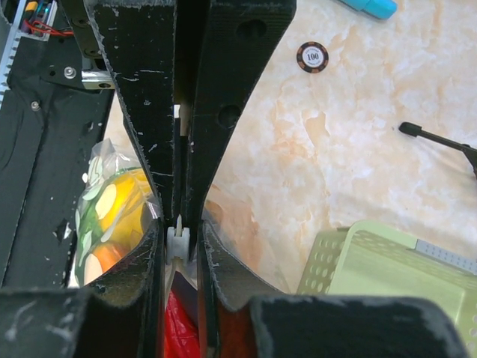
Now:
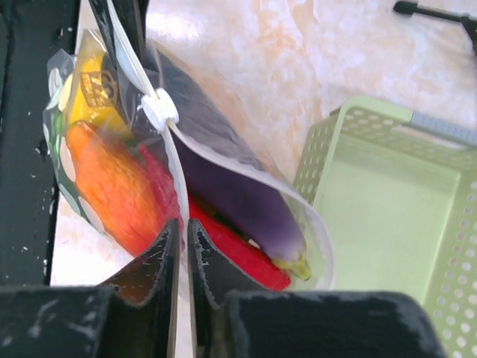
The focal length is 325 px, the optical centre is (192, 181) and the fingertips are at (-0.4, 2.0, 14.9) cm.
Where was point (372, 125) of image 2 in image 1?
[378, 243]
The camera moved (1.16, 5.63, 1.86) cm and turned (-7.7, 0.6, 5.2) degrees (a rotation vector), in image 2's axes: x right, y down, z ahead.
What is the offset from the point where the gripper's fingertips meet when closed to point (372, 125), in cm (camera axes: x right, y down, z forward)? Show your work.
Match in image 1: (378, 243)
Lens distortion: small
Without the rotation = (378, 243) rotated by (7.7, -0.6, -5.2) degrees = (374, 182)
Shift in y = 182 - 125 = 57 px
Pixels from centre = 182 - 181 = 1 px
Depth = (focal length * move down - pixels from centre * move ahead) / shift = (325 * 5.63 - 1 * 1.86) / 57 = (1829.75 - 1.86) / 57 = 1827.89 / 57 = 32.1 cm
Right of the camera = (x - centre x) * depth / focal length = (372 - 192) * 32.1 / 325 = 17.8 cm
Down from the camera = (y - centre y) * depth / focal length = (125 - 181) * 32.1 / 325 = -5.5 cm
From the fingertips = (right, down, depth) - fingertips = (17.8, -5.5, 32.1) - (-0.4, 2.0, 14.9) = (18.2, -7.5, 17.2) cm
Between the fingers? no
